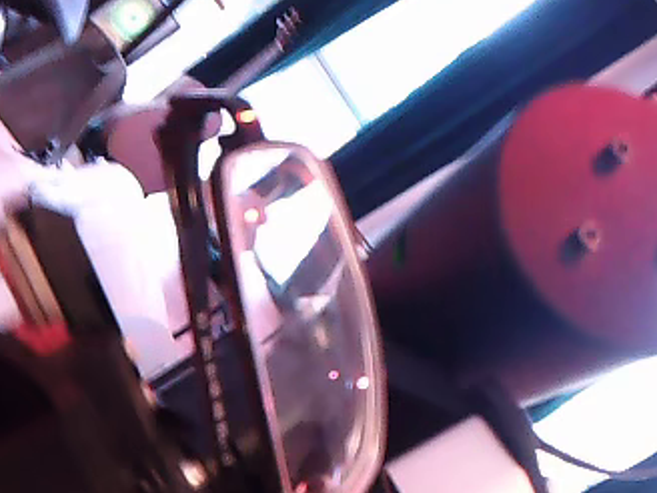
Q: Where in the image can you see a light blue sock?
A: I don't see a light blue sock.
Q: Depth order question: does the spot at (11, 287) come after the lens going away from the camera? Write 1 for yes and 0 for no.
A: 1
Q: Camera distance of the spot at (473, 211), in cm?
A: 19.6 cm
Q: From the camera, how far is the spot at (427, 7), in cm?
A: 385.8 cm
